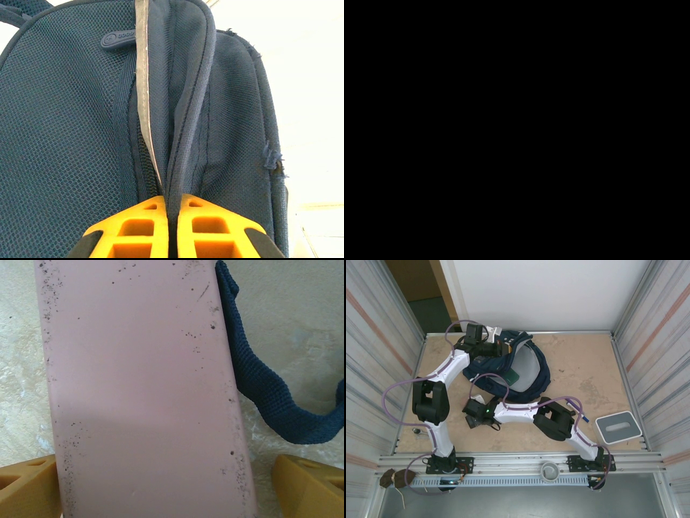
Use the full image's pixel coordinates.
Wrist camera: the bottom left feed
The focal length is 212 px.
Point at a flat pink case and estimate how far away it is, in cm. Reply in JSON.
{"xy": [142, 394], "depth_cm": 7.3}
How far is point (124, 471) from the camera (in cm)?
7.2
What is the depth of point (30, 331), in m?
0.11
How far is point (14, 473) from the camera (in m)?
0.07
